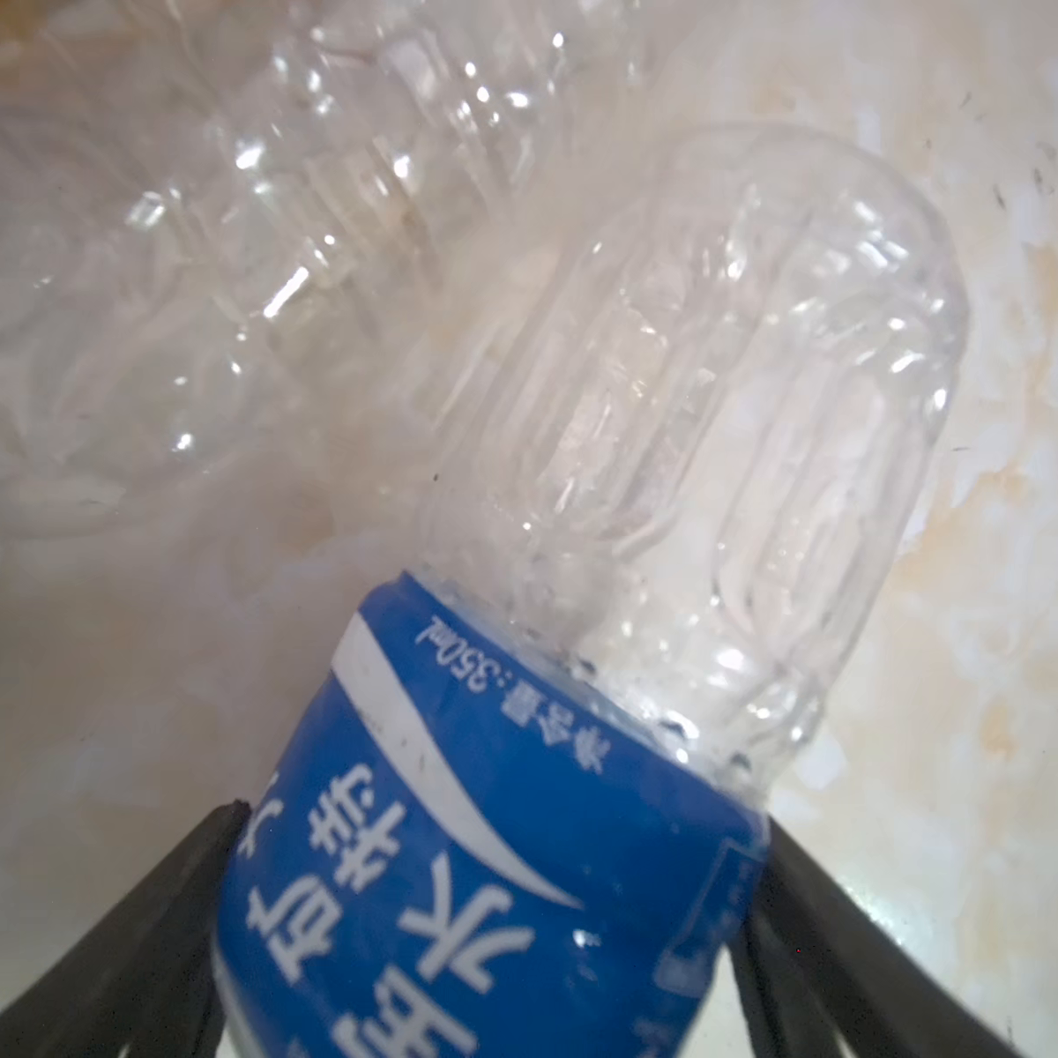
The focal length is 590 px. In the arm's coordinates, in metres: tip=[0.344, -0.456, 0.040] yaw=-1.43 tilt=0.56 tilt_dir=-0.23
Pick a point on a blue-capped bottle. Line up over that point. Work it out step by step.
Blue-capped bottle: pixel (491, 879)
Spot straight below the gripper: (475, 845)
Error right in the image ≈ -0.007 m, ignoring height (the point only appears right of the landing spot because of the viewpoint)
Error up in the image ≈ 0.015 m, ignoring height (the point only appears below the landing spot because of the viewpoint)
Image right, in the arm's axes = (cos(yaw), sin(yaw)) = (cos(-1.43), sin(-1.43)) = (0.140, -0.990)
Image up, in the arm's axes = (-sin(yaw), cos(yaw)) = (0.990, 0.140)
Move = error right × image right + error up × image up = -0.007 × (0.140, -0.990) + 0.015 × (0.990, 0.140) = (0.014, 0.009) m
Target = tip + move = (0.344, -0.456) + (0.014, 0.009) = (0.358, -0.447) m
Distance to move = √(0.014² + 0.009²) = 0.017 m
Lined up to begin with (within 0.02 m)? 0.017 < 0.02, so yes
